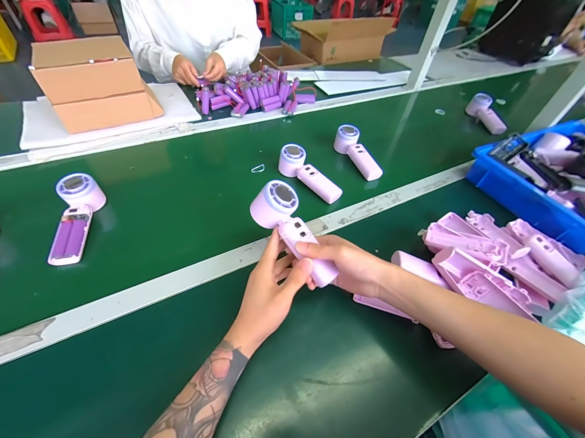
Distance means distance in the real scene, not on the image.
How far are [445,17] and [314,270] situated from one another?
94.6cm

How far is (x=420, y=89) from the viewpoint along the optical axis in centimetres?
96.9

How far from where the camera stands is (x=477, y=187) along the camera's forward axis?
595mm

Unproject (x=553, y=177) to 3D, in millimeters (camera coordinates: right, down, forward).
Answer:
(543, -86, 529)

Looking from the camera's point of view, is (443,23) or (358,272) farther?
(443,23)

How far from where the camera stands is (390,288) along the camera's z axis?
333 millimetres

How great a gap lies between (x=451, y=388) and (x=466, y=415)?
0.235 ft

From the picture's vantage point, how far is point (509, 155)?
580 mm

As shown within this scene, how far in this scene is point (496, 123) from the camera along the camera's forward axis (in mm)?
794

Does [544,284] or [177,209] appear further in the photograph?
[177,209]

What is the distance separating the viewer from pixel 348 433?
299 mm

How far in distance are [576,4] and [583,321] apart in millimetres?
1685

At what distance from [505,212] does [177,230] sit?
97.6 centimetres

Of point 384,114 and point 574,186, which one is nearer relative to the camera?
point 574,186

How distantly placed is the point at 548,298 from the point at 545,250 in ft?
0.272

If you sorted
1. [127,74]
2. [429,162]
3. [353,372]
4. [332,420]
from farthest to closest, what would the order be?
[429,162], [127,74], [353,372], [332,420]

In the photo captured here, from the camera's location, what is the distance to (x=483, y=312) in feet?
0.936

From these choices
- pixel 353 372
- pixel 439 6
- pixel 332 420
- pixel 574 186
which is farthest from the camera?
pixel 439 6

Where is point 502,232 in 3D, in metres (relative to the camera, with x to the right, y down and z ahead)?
(0.397, 0.025, 0.482)

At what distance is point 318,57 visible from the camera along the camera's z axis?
1291mm

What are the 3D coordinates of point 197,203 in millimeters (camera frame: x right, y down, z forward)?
(-351, -58, 947)

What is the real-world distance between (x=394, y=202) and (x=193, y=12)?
0.937 m

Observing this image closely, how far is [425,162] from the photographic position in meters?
1.183
